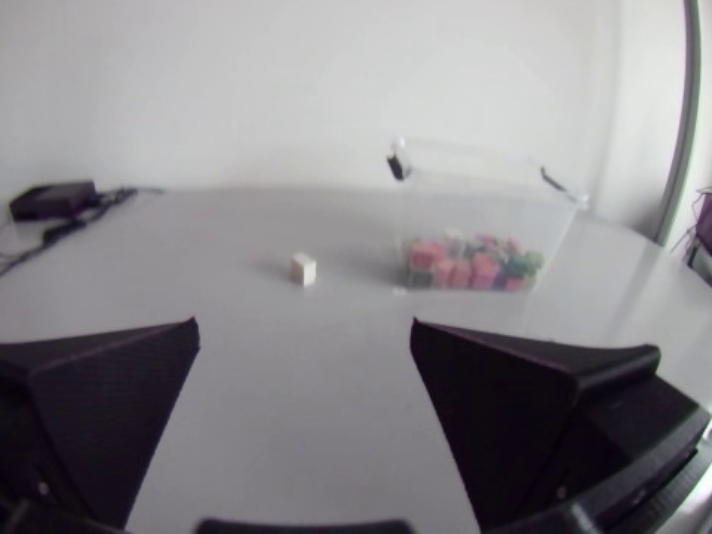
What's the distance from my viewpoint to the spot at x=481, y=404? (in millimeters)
69 millimeters
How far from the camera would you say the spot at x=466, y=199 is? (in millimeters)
391 millimeters
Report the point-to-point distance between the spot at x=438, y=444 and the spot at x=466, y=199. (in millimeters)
275 millimeters
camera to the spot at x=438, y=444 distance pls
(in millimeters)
284 millimeters
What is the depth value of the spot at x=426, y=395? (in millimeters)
334 millimeters
